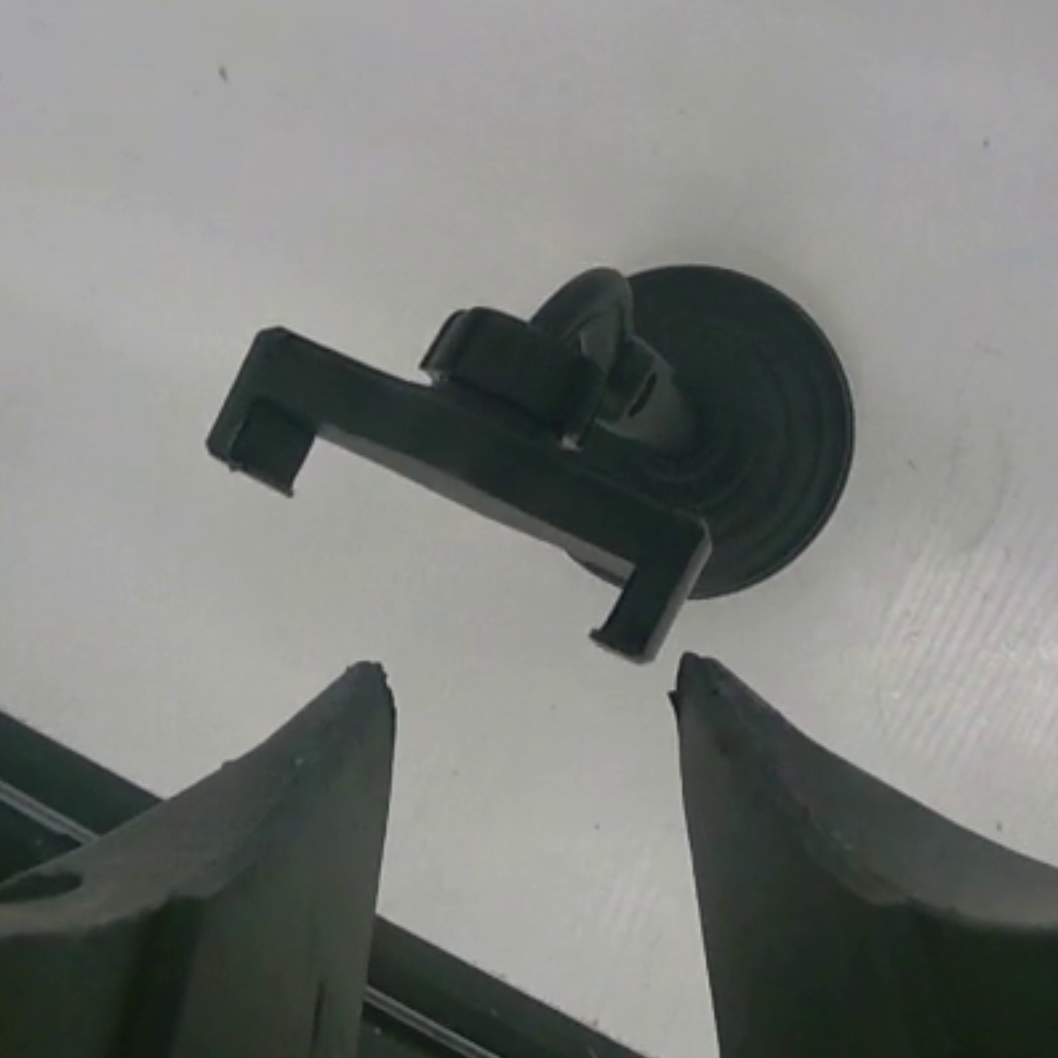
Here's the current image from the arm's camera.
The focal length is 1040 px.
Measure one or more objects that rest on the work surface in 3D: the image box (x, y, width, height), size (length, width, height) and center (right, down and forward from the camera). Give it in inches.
1. black phone holder: [208, 266, 645, 395], [3.7, 3.5, 8.4], [1.4, -1.4, 9.9] in

